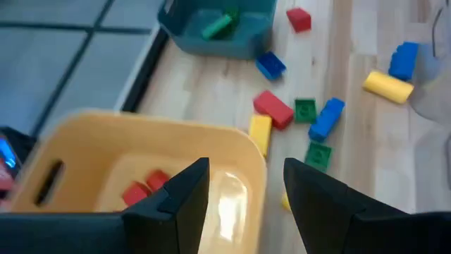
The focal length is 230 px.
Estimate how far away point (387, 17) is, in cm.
42.0
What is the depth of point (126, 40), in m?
1.870
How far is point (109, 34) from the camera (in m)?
1.944
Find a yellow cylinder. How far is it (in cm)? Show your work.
Position in the image: (392, 88)
Endpoints: (384, 97), (391, 78)
Span in the image = √((391 − 384)² + (97 − 78)²) = 20 px
Real span ≈ 2.9 cm
Distance = focal length × real span / span in the image = 230 × 2.9 / 20 = 33.4 cm
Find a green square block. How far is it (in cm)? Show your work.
Position in the image: (318, 154)
Endpoints: (306, 153), (328, 160)
Span in the image = √((328 − 306)² + (160 − 153)²) = 23 px
Real span ≈ 3.1 cm
Distance = focal length × real span / span in the image = 230 × 3.1 / 23 = 31.0 cm
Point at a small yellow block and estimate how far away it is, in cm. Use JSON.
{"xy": [261, 121], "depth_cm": 34.7}
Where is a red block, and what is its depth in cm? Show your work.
Position in the image: (270, 106)
Endpoints: (258, 96), (288, 123)
Span in the image = √((288 − 258)² + (123 − 96)²) = 40 px
Real span ≈ 6.4 cm
Distance = focal length × real span / span in the image = 230 × 6.4 / 40 = 36.8 cm
